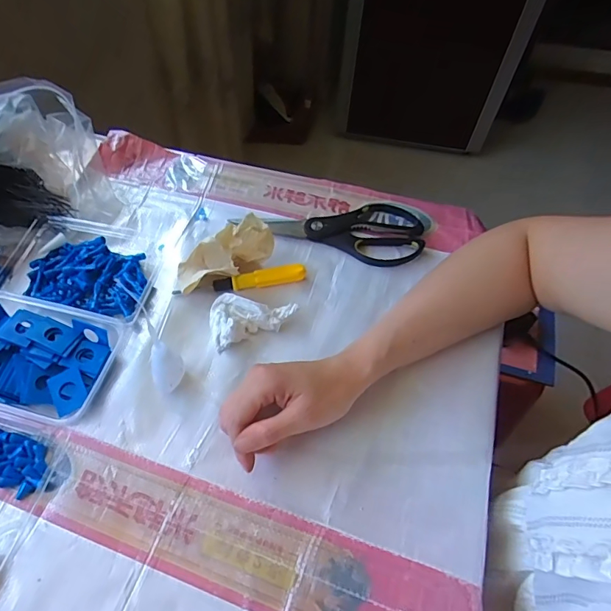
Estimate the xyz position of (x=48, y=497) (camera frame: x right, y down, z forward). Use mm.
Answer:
(-222, 166, 357)

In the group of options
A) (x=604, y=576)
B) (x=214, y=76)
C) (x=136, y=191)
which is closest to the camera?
(x=604, y=576)

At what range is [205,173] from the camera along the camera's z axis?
595 millimetres

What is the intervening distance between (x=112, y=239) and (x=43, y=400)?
0.663ft

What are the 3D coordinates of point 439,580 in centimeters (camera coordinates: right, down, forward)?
(9.8, 20.7, 34.9)

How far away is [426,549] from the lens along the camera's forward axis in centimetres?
36.0

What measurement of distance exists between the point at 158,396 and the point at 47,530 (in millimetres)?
142

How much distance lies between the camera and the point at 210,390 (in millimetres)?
423

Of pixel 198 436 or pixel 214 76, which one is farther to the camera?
pixel 214 76

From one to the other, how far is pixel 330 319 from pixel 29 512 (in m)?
0.333

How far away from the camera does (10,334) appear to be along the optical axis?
40.6 cm

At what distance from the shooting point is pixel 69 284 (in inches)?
18.41

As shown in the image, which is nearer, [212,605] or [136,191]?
[212,605]

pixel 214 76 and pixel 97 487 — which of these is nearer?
pixel 97 487

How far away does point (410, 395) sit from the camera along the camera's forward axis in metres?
0.427

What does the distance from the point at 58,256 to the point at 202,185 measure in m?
0.203

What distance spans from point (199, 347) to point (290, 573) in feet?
0.712

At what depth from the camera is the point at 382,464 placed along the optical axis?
398mm

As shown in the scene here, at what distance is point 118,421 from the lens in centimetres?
39.8

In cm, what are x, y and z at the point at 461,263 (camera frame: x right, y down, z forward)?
(14.5, -3.9, 45.3)

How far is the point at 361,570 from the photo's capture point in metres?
0.345

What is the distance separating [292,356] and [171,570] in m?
0.218

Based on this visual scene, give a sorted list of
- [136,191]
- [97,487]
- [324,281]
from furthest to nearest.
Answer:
[136,191] → [324,281] → [97,487]
